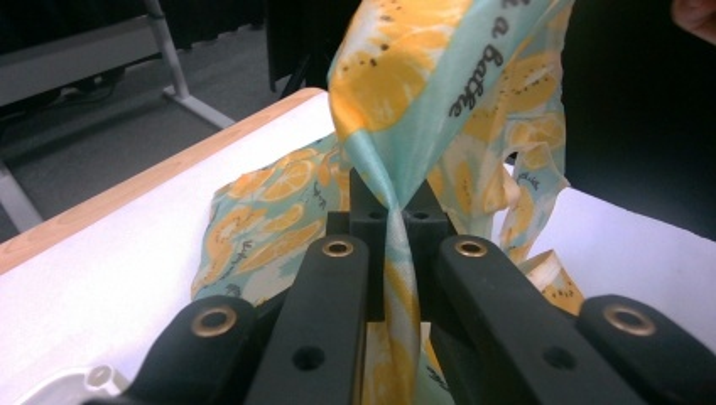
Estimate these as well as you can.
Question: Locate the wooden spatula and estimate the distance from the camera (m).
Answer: Not in this picture.

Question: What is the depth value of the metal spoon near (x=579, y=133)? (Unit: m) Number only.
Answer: Can't see any metal spoon.

Question: Can the camera see the fabric right now? Return a boolean.
Answer: True

